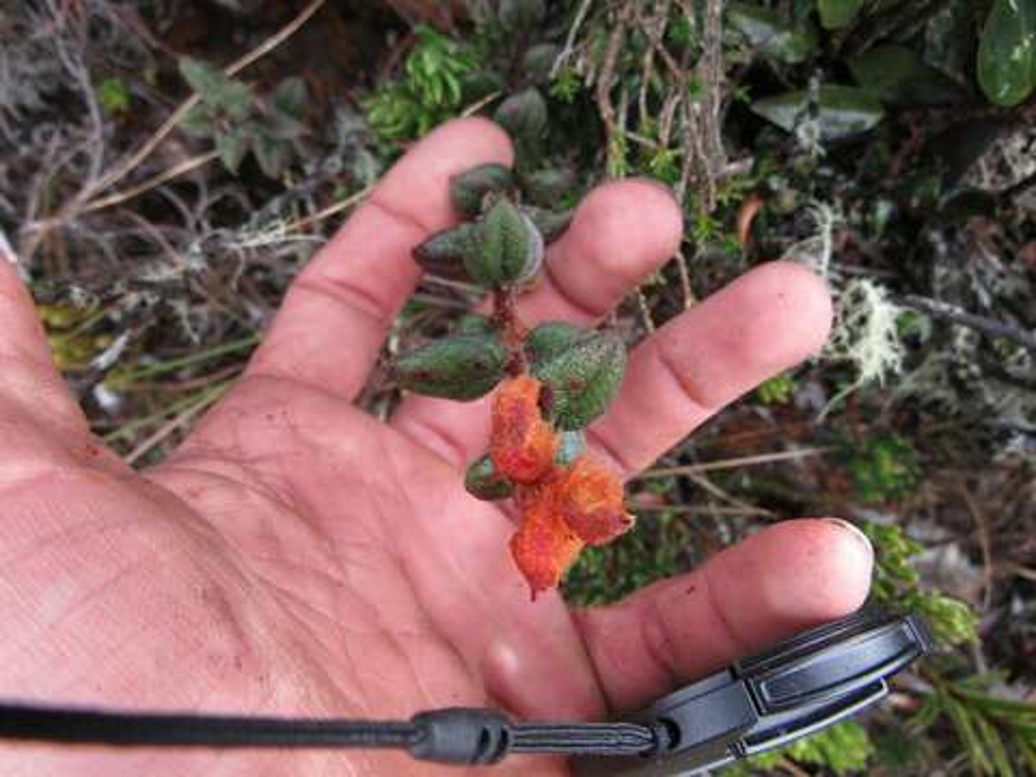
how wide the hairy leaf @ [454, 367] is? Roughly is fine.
1 cm
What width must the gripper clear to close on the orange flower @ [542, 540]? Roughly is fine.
1 cm
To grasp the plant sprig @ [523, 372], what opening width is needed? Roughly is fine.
4 cm
